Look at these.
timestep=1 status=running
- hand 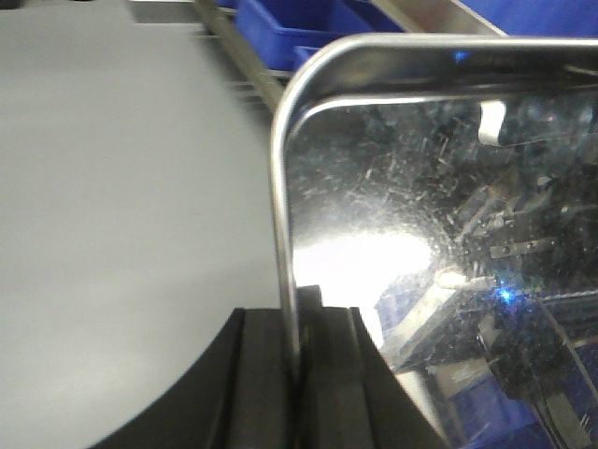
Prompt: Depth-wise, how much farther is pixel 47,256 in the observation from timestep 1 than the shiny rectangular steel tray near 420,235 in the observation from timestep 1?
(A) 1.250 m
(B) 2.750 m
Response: (A)

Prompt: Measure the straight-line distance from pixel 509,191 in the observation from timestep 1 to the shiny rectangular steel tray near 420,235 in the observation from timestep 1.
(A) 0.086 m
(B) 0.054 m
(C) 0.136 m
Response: (B)

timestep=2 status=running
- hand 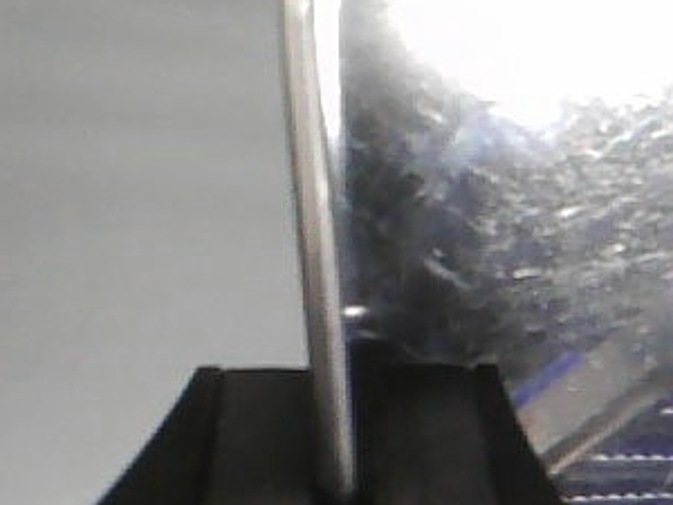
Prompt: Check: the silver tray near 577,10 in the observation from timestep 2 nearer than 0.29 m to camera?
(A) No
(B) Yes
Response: (B)

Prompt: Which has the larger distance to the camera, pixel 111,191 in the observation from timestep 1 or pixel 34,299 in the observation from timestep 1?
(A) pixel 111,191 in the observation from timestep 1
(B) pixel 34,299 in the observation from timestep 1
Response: (A)

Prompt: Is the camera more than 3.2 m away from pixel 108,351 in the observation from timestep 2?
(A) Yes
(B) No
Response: (B)

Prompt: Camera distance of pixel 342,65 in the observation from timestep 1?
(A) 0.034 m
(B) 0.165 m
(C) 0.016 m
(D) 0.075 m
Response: (B)

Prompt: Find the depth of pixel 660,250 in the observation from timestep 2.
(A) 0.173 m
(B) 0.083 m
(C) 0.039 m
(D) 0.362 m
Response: (A)

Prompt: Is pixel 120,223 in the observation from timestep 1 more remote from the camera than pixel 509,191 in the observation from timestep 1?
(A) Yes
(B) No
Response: (A)

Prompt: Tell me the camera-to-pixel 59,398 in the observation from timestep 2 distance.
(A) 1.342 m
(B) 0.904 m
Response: (A)

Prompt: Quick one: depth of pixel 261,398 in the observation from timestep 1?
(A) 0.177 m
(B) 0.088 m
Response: (B)

